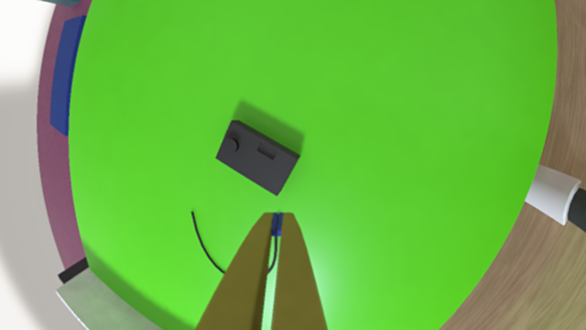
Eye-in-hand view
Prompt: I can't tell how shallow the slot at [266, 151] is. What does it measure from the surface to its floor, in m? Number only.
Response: 0.003

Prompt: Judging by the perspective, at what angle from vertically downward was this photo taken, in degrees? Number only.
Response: 17

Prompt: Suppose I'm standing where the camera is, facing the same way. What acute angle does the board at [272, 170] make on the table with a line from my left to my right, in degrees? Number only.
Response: 28

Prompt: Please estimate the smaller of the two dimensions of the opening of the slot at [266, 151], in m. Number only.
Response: 0.010

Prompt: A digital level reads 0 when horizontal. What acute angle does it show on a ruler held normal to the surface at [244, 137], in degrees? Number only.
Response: 90

